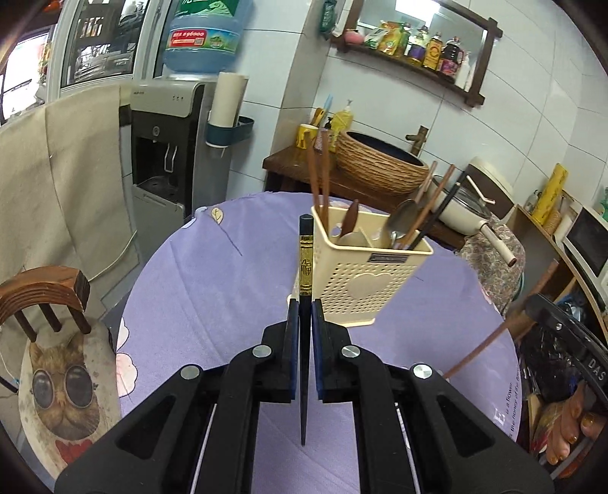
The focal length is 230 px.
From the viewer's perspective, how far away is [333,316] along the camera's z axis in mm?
302

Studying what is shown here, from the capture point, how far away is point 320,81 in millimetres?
942

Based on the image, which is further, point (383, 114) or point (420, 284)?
point (383, 114)

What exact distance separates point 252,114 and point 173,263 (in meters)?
0.67

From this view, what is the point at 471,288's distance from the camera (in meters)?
0.46

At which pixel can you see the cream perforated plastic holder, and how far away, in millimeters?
[365,281], 252 millimeters

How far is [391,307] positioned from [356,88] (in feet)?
3.37

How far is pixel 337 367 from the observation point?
0.07 metres

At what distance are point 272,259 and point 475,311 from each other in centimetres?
45.2

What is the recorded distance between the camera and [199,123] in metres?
0.58

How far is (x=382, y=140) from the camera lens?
1.03 metres

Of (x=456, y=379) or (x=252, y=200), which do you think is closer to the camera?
(x=456, y=379)

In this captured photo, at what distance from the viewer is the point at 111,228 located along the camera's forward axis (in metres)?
0.71

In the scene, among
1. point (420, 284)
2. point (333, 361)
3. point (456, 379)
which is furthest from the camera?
point (420, 284)

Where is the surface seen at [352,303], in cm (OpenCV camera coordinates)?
(6.2, 7.4, 28.4)

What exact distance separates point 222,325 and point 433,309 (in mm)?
376

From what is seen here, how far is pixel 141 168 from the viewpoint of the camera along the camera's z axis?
704mm

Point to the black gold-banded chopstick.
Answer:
(304, 262)

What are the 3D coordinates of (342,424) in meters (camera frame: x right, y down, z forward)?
(0.045, 0.207, 0.209)
